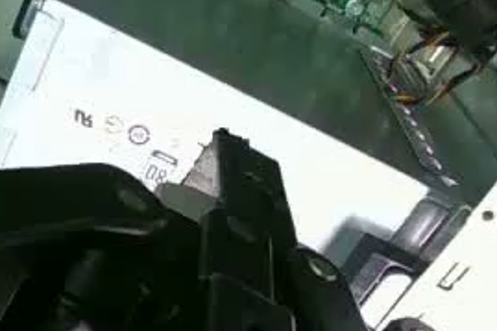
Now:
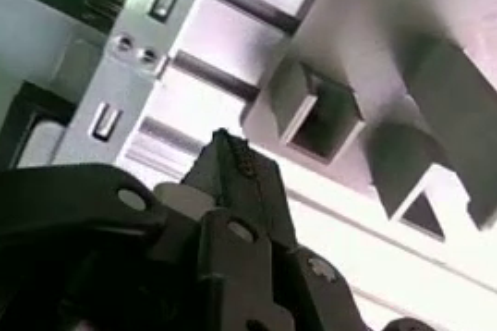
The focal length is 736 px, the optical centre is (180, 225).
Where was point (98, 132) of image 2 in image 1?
[443, 283]
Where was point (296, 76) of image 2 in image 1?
hidden
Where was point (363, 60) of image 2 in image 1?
out of view
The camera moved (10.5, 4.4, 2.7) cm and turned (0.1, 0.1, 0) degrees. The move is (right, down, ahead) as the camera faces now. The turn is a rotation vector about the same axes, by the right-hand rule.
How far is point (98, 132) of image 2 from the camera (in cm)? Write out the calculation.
Same point in image 1: (443, 283)
Lens distortion: small
Without the rotation = (443, 283) rotated by (-0.1, -0.1, 0) degrees = (442, 284)
Disparity in x = 442 − 98 = 344 px
Pixels from centre = 442 − 180 = 262 px
Depth = (focal length × move right − pixels from centre × move ahead) / disparity = (736 × 10.5 − 262 × 2.7) / 344 = (7728 − 707.4) / 344 = 7020.6 / 344 = 20.4 cm
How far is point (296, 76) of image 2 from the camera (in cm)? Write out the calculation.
Same point in image 1: hidden, so can't triangulate
Estimated depth ≈ 35.3 cm
